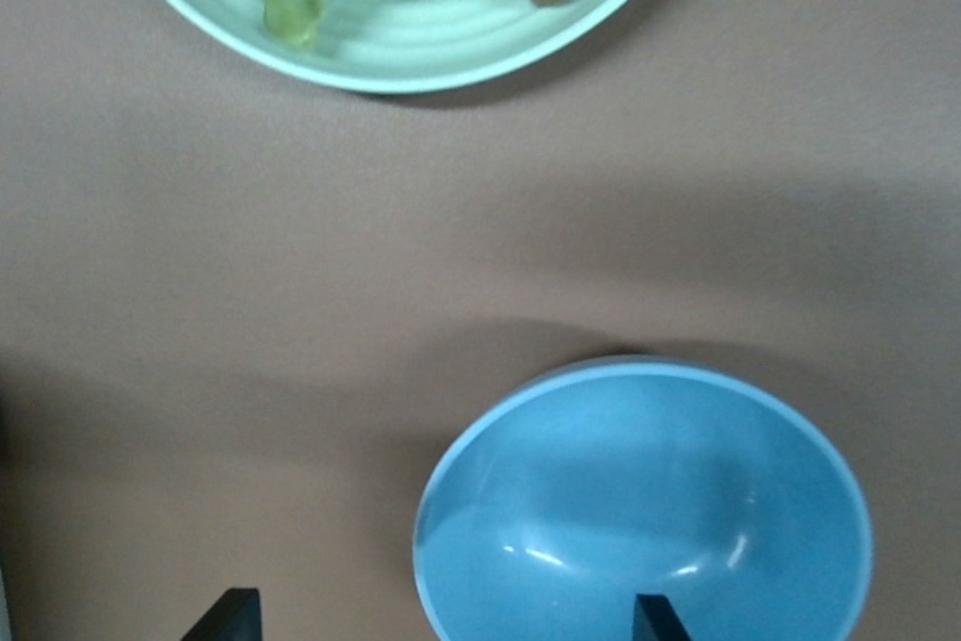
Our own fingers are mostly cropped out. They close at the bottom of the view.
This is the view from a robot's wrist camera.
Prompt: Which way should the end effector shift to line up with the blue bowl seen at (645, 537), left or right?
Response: right

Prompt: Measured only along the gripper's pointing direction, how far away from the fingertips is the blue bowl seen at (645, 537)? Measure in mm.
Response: 79

